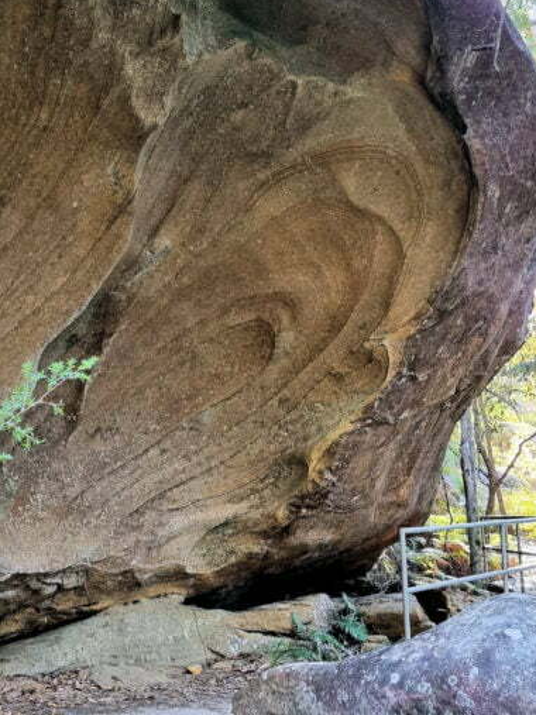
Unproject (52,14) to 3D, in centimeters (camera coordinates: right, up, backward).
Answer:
(-108, 172, -428)

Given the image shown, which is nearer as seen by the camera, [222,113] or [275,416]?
[222,113]

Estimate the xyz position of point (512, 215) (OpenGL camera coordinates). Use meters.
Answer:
(1.57, 0.92, -5.83)

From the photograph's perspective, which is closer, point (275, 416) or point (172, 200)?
point (172, 200)

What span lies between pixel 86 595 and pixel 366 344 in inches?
107

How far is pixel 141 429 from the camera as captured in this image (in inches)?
243

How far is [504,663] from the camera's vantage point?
104 inches

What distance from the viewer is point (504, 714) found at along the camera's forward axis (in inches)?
100

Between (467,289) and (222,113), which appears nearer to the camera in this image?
(222,113)

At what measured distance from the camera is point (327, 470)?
6730 millimetres

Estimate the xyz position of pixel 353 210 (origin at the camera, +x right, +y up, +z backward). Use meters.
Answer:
(0.54, 0.95, -5.70)

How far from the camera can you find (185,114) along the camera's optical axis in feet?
16.4

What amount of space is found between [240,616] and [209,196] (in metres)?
3.56

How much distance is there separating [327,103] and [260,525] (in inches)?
132

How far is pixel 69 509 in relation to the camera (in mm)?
5950

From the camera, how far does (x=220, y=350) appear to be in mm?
6184

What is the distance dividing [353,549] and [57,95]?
4.83 meters

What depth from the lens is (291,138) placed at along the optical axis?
530 cm

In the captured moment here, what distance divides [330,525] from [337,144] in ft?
10.5

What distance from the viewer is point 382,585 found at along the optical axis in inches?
354

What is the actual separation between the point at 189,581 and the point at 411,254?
3056mm
